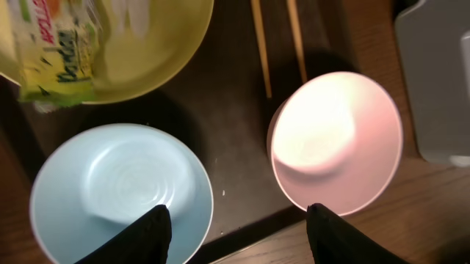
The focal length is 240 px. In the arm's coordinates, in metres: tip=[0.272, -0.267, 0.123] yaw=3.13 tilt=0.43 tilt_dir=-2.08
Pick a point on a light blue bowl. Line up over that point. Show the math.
Light blue bowl: at (123, 169)
Spot straight below the gripper: (205, 157)
Error right in the image: about -0.071 m
Error up in the image: about -0.009 m
Image right, in the arm's axes = (cos(yaw), sin(yaw)) = (cos(3.13), sin(3.13)) = (-1.000, 0.012)
Image up, in the arm's axes = (-sin(yaw), cos(yaw)) = (-0.012, -1.000)
Move = error right * image right + error up * image up = -0.071 * (-1.000, 0.012) + (-0.009) * (-0.012, -1.000) = (0.071, 0.008) m
Goal = tip + move = (0.272, -0.267) + (0.071, 0.008) = (0.343, -0.259) m
Distance to move = sqrt(0.071^2 + 0.008^2) = 0.071 m
Lined up before moving (within 0.02 m)? 0.071 >= 0.02, so no
